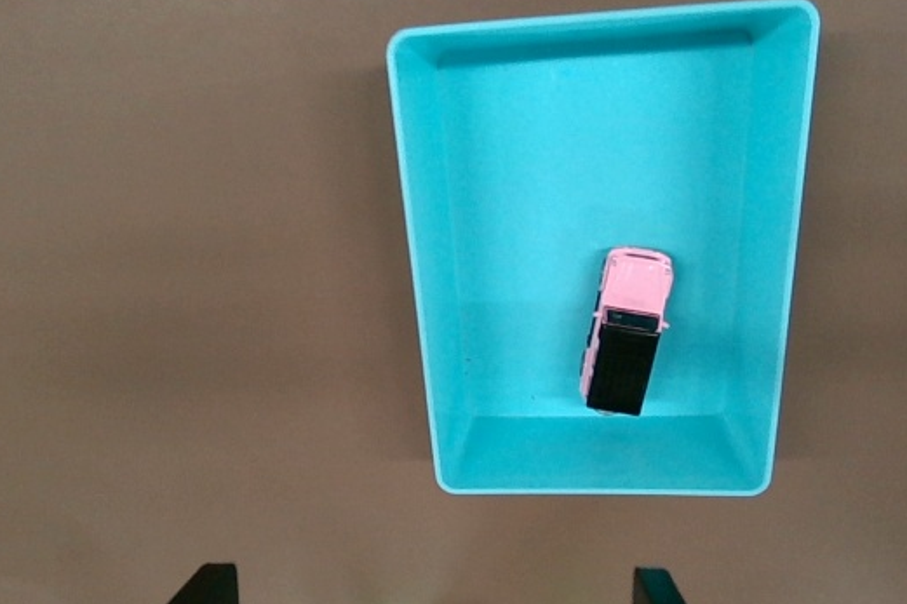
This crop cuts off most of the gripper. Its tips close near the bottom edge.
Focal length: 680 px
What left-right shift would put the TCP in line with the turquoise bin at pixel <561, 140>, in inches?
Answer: right 3 in
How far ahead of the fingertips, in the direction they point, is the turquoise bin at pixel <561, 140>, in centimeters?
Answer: approx. 36 cm
